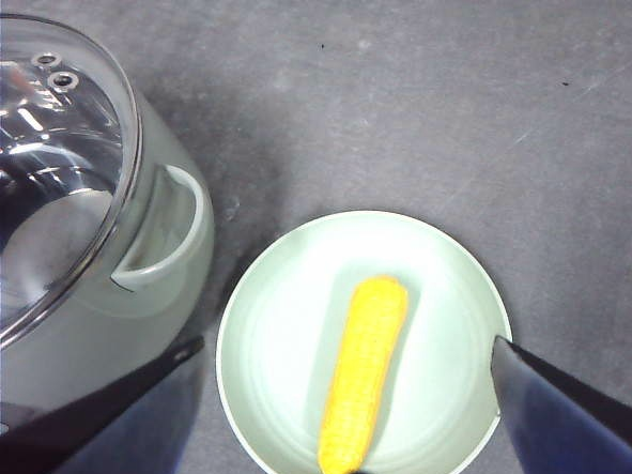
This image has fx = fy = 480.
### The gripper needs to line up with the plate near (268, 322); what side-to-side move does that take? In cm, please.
6.0 left

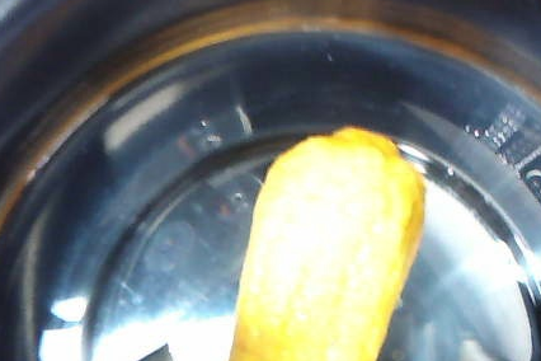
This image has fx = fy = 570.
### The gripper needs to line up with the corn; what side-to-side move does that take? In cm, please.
0.1 right

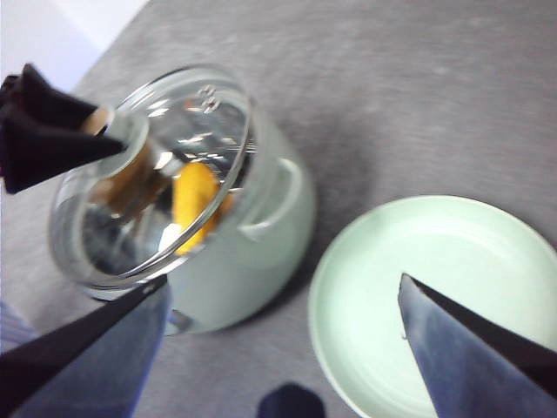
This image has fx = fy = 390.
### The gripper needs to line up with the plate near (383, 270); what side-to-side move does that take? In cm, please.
9.2 right

